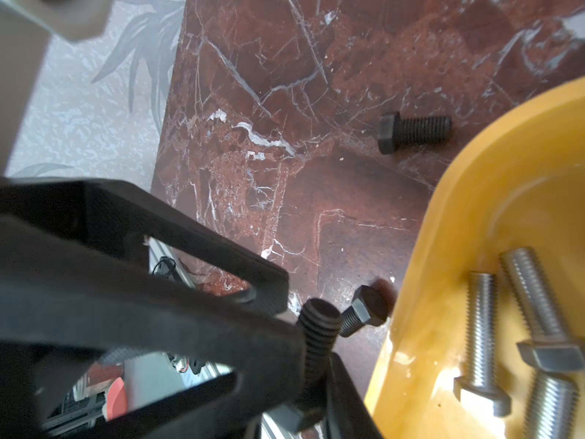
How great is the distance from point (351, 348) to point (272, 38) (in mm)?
305

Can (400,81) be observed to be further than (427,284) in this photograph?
Yes

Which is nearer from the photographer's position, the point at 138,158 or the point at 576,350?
the point at 576,350

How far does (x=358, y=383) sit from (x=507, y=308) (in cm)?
11.4

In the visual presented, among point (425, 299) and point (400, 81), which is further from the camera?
point (400, 81)

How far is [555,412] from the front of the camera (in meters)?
0.110

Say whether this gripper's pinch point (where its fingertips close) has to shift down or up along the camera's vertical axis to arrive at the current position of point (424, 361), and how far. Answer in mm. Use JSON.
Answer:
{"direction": "down", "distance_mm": 28}

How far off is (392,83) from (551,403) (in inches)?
7.43

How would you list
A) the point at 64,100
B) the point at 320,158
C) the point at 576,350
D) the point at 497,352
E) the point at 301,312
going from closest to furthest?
the point at 301,312, the point at 576,350, the point at 497,352, the point at 320,158, the point at 64,100

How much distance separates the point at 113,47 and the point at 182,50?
13.9 centimetres

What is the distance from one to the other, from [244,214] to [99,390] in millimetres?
608

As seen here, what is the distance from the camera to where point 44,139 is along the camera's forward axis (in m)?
0.453

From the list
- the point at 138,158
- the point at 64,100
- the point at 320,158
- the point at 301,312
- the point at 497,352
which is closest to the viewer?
the point at 301,312

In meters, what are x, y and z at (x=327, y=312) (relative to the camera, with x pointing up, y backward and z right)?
(-0.026, -0.075, 0.011)

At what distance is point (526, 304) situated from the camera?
118 mm

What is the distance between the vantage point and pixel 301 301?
23.1cm

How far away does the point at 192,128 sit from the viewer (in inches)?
15.92

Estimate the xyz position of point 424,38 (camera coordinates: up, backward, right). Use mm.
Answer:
(114, -169, 89)

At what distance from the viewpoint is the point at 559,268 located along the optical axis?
0.120 m

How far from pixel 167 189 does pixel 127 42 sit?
0.899 ft

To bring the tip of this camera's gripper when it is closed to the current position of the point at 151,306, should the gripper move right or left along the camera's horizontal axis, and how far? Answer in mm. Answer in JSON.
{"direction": "left", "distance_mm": 26}

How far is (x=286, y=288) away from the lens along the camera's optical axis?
99 mm

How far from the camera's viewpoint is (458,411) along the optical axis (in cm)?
14.4

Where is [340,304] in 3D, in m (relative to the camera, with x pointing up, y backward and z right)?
(-0.066, -0.204, 0.039)

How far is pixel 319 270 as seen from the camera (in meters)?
0.220

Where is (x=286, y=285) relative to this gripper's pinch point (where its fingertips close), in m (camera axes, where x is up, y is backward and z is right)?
(0.026, -0.004, -0.002)

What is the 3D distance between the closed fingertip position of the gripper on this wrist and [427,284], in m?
0.069
